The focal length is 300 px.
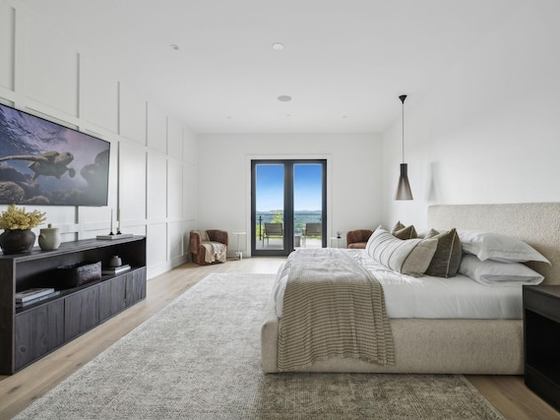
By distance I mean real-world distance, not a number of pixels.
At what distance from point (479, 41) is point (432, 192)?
1.85 m

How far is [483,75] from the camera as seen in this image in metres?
2.92

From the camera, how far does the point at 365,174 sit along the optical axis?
22.2 feet

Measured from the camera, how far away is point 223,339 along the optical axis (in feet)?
8.45

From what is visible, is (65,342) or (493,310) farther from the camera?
(65,342)

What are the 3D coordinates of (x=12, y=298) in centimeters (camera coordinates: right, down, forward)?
(-176, 58, 209)

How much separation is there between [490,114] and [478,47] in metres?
0.77

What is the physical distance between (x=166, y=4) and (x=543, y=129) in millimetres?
3140

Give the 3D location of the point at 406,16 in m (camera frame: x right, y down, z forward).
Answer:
(1.13, -1.72, 2.64)

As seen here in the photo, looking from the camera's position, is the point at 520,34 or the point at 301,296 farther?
the point at 520,34

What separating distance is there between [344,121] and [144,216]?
158 inches

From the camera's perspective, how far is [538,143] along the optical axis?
2.23m

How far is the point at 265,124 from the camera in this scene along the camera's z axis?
620 centimetres

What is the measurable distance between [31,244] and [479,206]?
12.4 ft

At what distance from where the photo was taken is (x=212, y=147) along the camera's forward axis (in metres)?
7.02

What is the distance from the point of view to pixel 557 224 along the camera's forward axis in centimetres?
196

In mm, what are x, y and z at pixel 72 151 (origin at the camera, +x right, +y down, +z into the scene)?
(-2068, -581, 3130)

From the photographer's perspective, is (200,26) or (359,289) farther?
(200,26)

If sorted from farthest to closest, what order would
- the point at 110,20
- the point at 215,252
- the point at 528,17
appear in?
1. the point at 215,252
2. the point at 110,20
3. the point at 528,17

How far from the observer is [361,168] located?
6759 mm

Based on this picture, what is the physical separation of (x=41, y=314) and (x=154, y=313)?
1125 millimetres

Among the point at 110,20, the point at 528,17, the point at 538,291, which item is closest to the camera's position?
the point at 538,291

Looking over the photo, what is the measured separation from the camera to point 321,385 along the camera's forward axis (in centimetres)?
188
